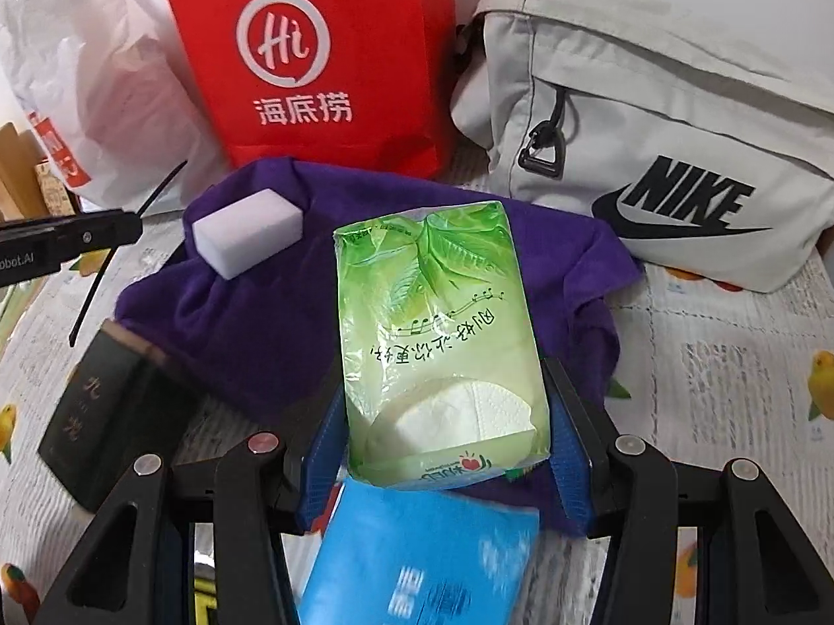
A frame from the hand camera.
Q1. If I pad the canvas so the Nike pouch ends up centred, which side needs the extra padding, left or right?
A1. right

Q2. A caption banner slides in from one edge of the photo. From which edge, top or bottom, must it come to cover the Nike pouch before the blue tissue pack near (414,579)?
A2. top

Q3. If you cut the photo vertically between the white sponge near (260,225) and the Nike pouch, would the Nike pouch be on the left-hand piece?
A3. no

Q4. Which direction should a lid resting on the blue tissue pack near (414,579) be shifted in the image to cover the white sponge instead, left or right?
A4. left

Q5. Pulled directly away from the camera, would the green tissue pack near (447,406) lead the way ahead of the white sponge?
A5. no

